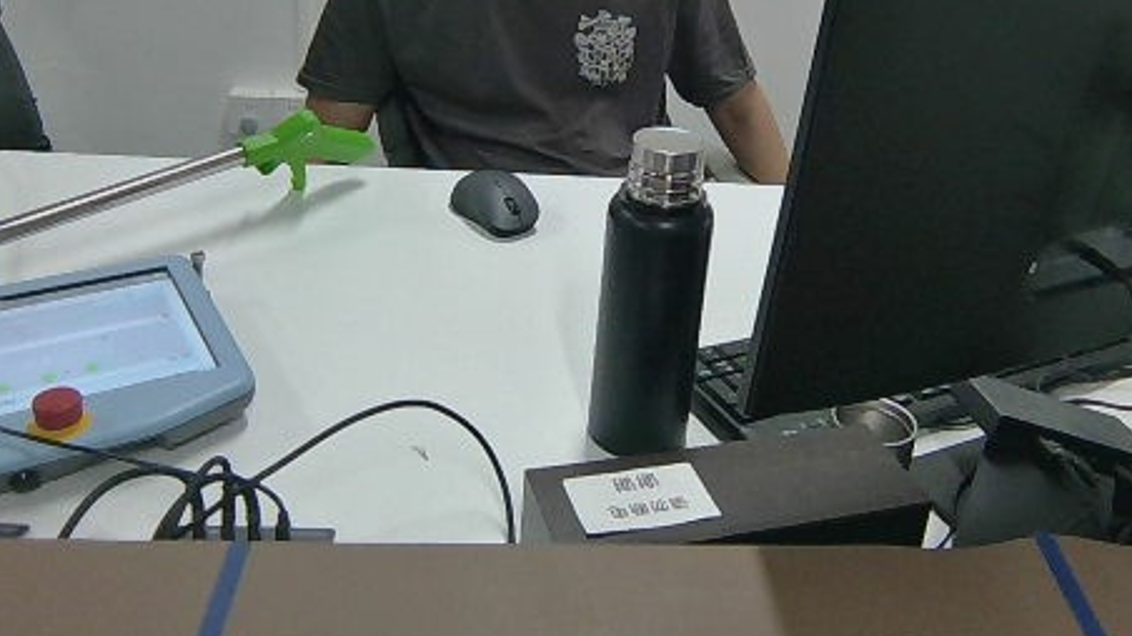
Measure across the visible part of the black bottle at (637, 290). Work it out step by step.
Real span: about 6.6 cm
Edge pixels: (603, 287), (702, 297)
Span in the image = sqrt((702 - 603)^2 + (297 - 287)^2) = 100 px
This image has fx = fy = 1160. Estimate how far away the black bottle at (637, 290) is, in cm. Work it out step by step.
Distance = focal length * real span / span in the image = 1160 * 6.6 / 100 = 76.6 cm
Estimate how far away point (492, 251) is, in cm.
106.1
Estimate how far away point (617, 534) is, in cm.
62.8
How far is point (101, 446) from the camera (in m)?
0.72
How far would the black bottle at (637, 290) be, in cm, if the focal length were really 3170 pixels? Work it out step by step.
Distance = focal length * real span / span in the image = 3170 * 6.6 / 100 = 209.2 cm
